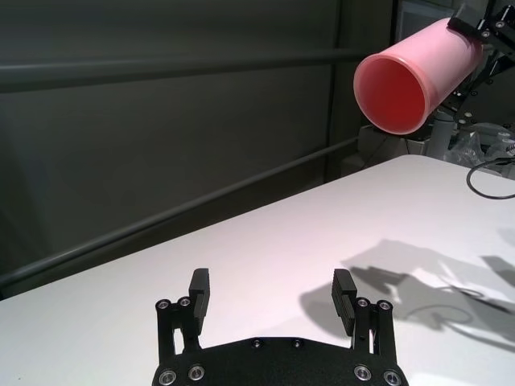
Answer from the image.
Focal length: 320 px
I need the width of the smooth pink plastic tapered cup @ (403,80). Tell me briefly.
Somewhere near 56 millimetres.
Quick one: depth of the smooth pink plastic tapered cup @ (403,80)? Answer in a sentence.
The depth is 270 millimetres.
